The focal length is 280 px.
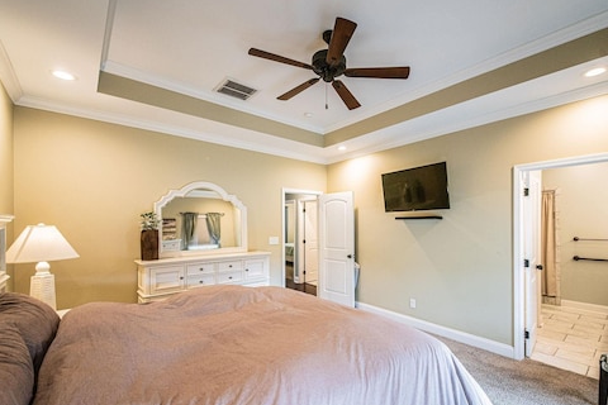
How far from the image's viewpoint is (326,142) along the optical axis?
4391 millimetres

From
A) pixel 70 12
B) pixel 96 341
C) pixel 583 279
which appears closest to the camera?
pixel 96 341

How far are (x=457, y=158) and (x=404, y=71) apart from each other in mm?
1546

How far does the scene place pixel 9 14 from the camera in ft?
6.22

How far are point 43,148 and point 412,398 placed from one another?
3.76 meters

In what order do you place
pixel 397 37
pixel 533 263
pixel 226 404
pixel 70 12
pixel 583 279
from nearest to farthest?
pixel 226 404 < pixel 70 12 < pixel 397 37 < pixel 533 263 < pixel 583 279

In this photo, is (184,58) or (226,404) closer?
(226,404)

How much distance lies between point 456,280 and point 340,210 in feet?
6.57

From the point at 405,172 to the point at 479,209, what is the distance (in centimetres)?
99

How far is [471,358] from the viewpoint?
265 centimetres

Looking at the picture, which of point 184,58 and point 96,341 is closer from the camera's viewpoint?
point 96,341

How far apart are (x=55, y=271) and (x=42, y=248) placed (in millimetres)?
882

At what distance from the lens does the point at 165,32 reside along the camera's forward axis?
7.85 feet

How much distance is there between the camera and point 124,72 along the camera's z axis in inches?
115

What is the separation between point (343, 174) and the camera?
4766 millimetres

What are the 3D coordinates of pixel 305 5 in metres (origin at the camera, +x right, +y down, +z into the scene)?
(0.03, -1.33, 2.07)

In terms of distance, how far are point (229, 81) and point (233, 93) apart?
25 centimetres

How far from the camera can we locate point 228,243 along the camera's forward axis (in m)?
4.01

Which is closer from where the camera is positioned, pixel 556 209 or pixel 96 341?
pixel 96 341

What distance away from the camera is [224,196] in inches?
156

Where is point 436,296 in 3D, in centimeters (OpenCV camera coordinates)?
(169, 121, 333)

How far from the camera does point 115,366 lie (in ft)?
3.71

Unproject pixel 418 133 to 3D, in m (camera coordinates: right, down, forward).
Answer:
(1.52, -0.88, 3.66)
